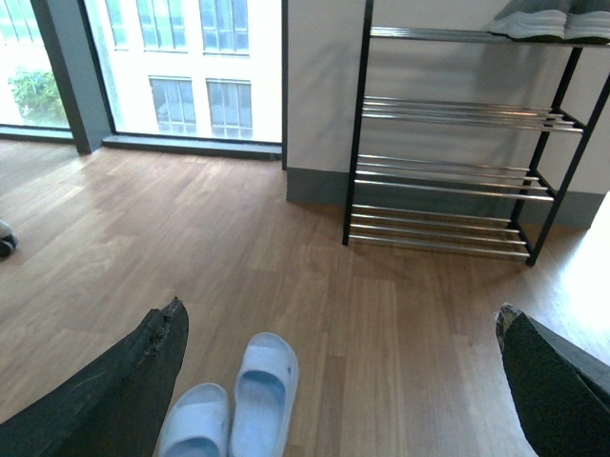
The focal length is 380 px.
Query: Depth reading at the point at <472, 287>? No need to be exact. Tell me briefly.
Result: 89 centimeters or so.
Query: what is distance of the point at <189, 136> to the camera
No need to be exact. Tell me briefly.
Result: The point at <189, 136> sits about 177 centimeters away.
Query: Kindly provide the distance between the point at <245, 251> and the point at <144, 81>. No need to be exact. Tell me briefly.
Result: Around 121 centimeters.
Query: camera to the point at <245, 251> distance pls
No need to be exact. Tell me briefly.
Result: I'd estimate 101 centimeters.
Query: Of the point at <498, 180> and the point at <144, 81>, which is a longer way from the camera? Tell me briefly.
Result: The point at <144, 81> is further.
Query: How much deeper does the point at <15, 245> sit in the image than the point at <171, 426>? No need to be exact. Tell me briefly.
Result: It's 43 centimeters deeper.
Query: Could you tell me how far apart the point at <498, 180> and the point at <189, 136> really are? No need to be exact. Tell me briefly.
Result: It comes to 132 centimeters.
